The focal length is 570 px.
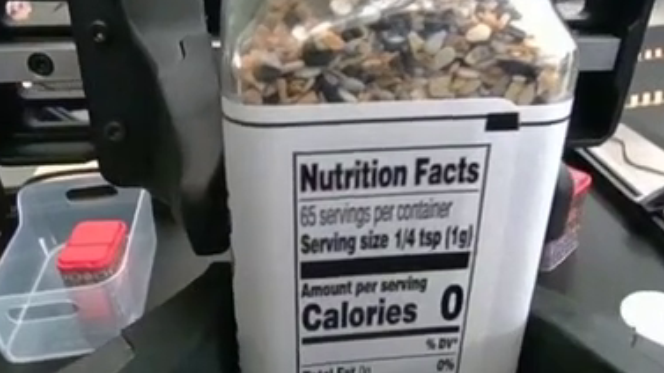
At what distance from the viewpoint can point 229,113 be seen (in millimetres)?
70

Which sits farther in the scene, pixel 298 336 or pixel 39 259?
pixel 39 259

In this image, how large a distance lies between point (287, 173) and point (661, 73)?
3.69 metres

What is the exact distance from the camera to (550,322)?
0.08 m

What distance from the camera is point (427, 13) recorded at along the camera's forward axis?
0.07 metres

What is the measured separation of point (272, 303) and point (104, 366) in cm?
2.3

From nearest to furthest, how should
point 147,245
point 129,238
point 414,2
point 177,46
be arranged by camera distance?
point 414,2 → point 177,46 → point 129,238 → point 147,245

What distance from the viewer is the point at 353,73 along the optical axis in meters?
0.07

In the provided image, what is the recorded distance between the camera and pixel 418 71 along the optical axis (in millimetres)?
67

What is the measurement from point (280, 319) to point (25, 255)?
60.2 centimetres

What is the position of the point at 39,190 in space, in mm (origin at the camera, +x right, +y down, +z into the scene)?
(-339, 5, 638)

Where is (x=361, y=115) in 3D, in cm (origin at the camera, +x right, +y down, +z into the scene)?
(0.3, -0.8, 6.8)

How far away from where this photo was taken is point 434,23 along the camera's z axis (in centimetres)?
6.6

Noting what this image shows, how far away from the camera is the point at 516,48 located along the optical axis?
6.8cm

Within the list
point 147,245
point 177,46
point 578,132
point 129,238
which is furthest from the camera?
point 147,245

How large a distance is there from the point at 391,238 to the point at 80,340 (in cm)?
50.1

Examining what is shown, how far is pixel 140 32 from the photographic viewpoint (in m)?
0.11

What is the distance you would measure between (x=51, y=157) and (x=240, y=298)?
3.69 inches

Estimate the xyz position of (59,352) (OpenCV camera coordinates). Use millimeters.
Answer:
(-248, 151, 500)

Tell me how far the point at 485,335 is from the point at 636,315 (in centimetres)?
33.1

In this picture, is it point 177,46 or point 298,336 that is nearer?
point 298,336

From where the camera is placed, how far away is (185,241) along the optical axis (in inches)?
25.45

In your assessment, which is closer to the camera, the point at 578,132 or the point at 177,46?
the point at 177,46
